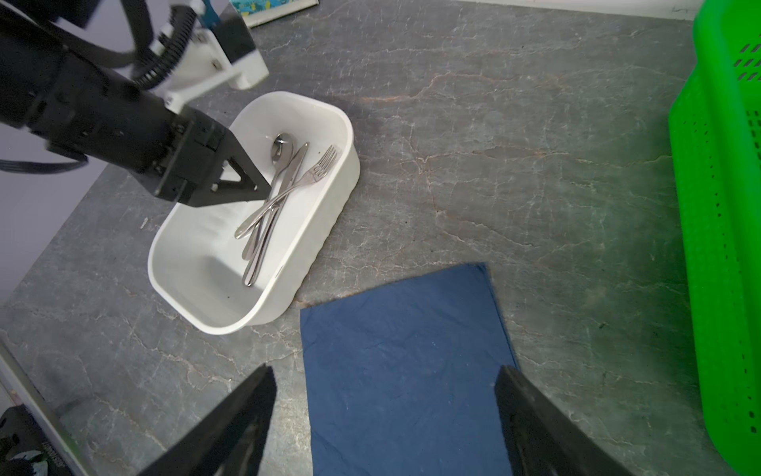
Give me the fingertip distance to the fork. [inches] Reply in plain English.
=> I'd put it at 11.6 in.
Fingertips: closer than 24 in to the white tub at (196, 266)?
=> yes
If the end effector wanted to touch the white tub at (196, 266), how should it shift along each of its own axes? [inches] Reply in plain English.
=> Move 8.9 in left, 3.9 in down and 8.4 in forward.
